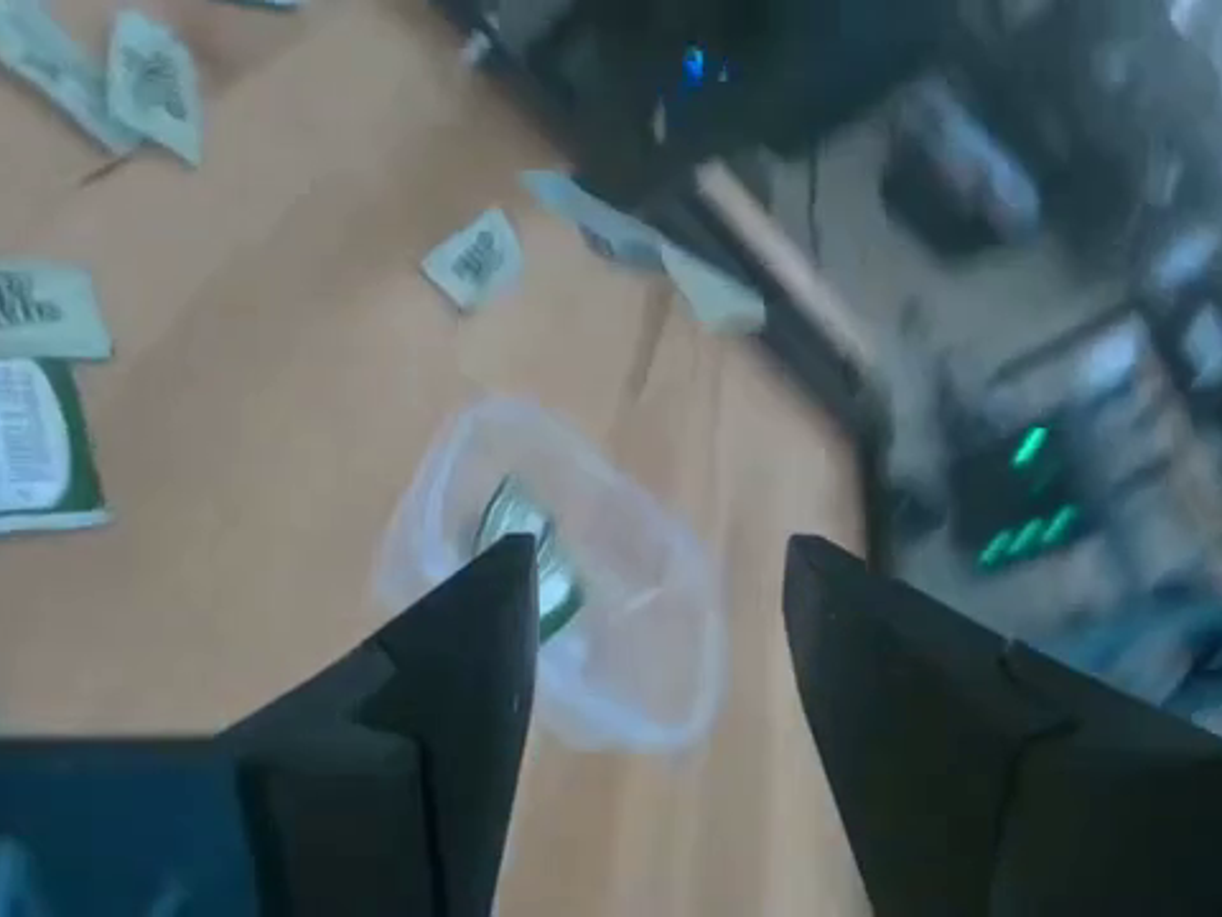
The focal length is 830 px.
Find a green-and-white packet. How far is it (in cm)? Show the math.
Position in the image: (154, 87)
Endpoints: (108, 87), (197, 87)
Span in pixels = 197 - 108 = 89 px
Actual span ≈ 3.5 cm
Depth = focal length × actual span / span in pixels = 830 × 3.5 / 89 = 32.6 cm
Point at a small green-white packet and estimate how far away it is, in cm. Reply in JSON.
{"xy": [11, 472], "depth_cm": 22.3}
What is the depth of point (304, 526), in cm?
28.2
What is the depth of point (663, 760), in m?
0.359
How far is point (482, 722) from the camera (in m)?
0.076
